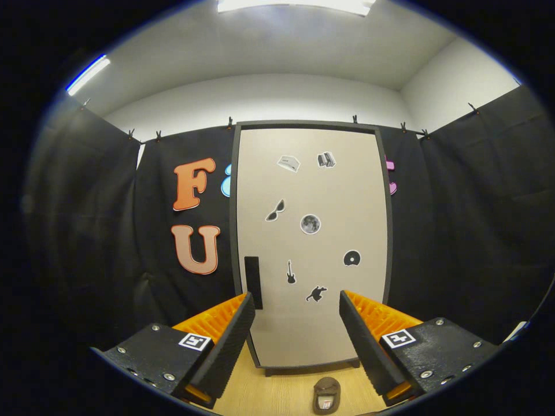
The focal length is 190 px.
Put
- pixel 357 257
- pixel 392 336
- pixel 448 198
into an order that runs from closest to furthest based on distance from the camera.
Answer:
pixel 392 336 → pixel 357 257 → pixel 448 198

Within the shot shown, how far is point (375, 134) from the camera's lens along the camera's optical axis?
0.412 meters

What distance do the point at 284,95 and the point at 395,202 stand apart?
1.338m

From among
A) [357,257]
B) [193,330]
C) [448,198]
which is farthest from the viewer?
[448,198]

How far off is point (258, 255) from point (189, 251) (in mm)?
712

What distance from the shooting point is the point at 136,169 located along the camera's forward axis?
101.0cm

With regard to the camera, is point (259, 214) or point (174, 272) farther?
point (174, 272)

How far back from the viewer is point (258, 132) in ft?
1.361

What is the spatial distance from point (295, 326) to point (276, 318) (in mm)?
56

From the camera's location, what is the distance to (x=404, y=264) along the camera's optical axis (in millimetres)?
918

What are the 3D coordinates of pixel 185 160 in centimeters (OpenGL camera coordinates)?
(-55.7, 32.5, -101.1)

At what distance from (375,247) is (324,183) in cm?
20.8

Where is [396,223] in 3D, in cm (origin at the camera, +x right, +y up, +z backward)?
(70.1, -9.9, -96.3)

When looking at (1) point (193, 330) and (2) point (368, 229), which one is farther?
(2) point (368, 229)

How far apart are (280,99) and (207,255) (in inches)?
57.14

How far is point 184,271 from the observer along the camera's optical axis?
36.45 inches

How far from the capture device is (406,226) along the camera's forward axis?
954mm

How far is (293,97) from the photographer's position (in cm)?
136.9

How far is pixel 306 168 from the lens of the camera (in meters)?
0.408

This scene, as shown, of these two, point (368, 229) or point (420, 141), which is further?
point (420, 141)

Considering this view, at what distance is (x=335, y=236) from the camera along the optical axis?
0.394 metres

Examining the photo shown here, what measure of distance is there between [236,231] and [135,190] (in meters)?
1.022

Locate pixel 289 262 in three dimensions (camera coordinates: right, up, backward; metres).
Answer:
(0.024, -0.135, -0.392)
